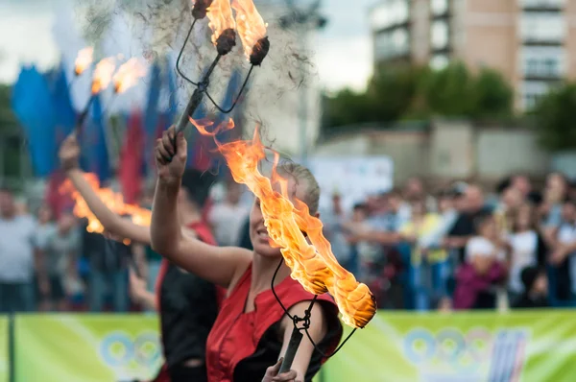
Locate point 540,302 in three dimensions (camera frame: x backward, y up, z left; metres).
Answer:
(-8.95, -1.01, -2.27)

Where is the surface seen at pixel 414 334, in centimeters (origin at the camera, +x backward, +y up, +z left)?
(-766, -111, -97)

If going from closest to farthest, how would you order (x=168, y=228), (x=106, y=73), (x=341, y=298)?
(x=341, y=298) → (x=168, y=228) → (x=106, y=73)

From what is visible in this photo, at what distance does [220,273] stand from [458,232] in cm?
675

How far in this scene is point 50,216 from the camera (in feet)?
40.4

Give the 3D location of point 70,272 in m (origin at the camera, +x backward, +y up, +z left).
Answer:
(-12.08, -0.98, 2.64)

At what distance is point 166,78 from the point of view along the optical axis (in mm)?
4215

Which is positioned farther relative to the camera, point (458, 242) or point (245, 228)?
point (458, 242)

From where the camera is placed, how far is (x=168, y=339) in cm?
518

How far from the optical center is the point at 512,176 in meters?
10.9

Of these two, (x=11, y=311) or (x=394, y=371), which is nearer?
(x=394, y=371)

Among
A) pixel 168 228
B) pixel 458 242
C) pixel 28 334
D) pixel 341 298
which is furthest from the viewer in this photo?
pixel 458 242

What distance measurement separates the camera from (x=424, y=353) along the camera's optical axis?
25.1 ft

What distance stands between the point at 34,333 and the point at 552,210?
17.6 feet

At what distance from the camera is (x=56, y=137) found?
386 inches

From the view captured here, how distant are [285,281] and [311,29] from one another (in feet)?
4.35

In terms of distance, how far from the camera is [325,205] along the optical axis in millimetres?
13672

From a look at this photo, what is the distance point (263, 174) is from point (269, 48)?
0.42m

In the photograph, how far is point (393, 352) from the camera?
25.0 feet

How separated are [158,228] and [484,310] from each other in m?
6.19

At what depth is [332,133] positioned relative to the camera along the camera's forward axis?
78.1 metres

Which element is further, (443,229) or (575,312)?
(443,229)

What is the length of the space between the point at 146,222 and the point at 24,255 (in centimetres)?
587
